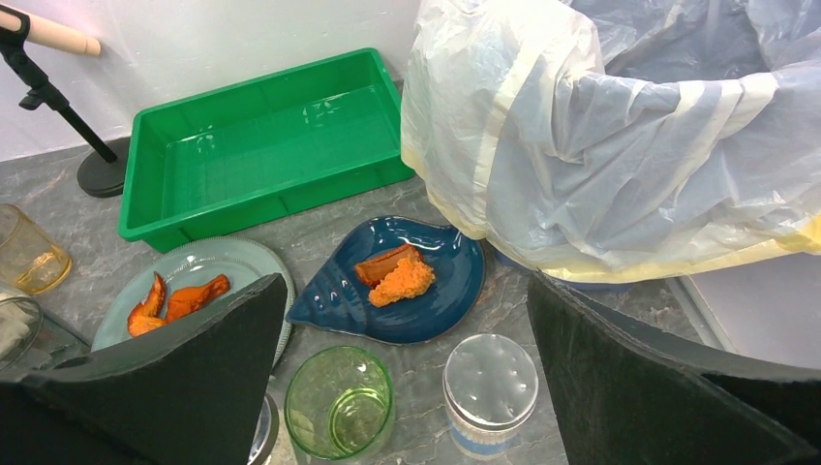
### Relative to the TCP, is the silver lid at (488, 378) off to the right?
yes

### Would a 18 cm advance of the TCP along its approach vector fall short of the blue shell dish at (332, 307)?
no

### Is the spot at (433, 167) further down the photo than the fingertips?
no

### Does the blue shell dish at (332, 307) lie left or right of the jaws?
left

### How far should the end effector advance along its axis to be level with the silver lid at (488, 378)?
~0.012 m

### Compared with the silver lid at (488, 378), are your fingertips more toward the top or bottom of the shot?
top

